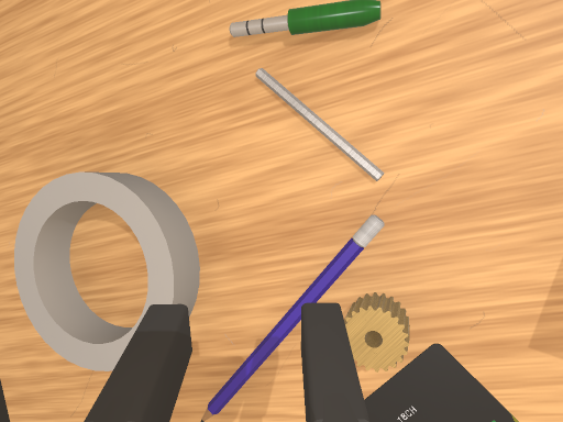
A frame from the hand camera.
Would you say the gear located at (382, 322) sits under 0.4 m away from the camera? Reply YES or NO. YES
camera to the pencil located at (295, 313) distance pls 0.187 m
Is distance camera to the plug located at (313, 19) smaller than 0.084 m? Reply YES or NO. NO
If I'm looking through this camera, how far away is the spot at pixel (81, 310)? 0.233 m
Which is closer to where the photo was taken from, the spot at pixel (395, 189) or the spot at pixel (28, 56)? the spot at pixel (395, 189)
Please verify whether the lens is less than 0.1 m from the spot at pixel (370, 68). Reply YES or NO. NO
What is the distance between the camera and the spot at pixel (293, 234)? 0.192 m
